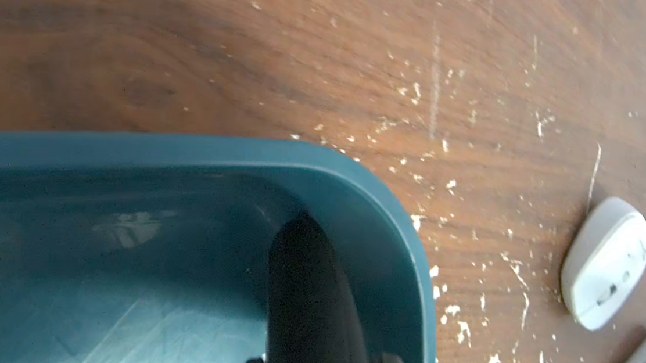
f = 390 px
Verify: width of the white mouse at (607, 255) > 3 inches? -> nope
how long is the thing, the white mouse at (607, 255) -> 3 inches
